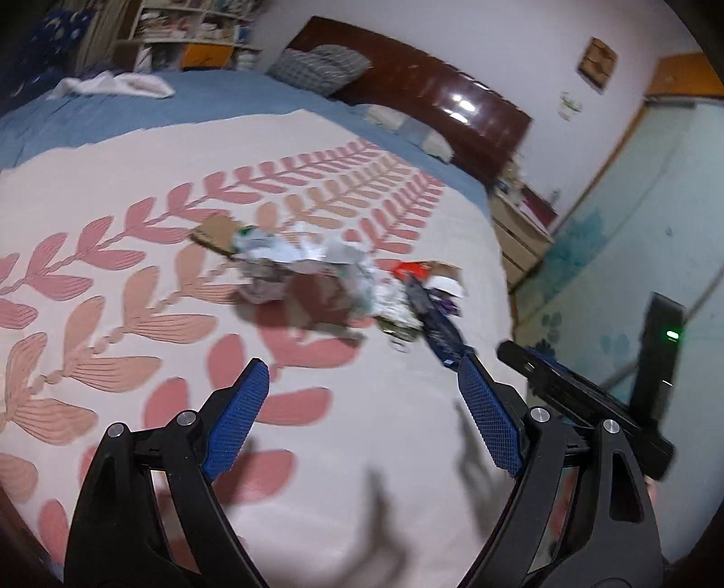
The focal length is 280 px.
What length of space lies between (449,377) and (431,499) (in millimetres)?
150

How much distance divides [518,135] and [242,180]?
6.133 feet

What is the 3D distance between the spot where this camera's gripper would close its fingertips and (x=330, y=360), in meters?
0.123

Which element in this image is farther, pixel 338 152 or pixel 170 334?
pixel 338 152

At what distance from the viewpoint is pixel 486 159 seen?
158.9 cm

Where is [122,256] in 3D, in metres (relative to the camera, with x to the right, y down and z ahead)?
(-0.245, -0.038, 0.208)

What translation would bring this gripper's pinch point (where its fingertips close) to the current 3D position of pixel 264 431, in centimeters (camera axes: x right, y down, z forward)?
(-6.5, 5.9, 3.5)

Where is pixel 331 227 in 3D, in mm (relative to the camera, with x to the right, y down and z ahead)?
(-46, -102, 426)

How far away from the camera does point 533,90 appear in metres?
1.295

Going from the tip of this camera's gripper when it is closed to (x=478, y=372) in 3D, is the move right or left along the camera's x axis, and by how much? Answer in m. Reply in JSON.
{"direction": "right", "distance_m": 0.045}

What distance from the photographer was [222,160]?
43.1cm

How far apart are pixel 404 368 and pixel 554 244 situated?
6.619ft

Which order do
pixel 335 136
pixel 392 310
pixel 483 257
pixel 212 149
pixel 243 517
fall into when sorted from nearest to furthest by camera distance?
pixel 243 517 → pixel 392 310 → pixel 212 149 → pixel 483 257 → pixel 335 136

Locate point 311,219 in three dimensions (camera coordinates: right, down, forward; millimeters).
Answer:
(-75, -112, 416)

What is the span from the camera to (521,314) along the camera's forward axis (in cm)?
160.7

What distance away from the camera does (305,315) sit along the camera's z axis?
0.276 metres

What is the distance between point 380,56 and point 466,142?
3.003 feet

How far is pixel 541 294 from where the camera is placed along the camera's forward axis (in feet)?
4.946

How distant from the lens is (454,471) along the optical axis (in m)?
0.204

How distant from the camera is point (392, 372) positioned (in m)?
0.266

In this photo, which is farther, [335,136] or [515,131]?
[515,131]

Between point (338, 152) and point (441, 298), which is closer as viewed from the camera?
point (441, 298)

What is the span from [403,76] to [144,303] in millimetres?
2081

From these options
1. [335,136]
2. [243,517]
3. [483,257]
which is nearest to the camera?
[243,517]

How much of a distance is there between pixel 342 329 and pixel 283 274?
8.1 cm

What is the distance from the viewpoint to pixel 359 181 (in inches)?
24.50

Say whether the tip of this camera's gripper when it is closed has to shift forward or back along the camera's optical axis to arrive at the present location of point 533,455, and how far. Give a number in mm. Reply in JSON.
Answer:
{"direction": "back", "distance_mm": 76}
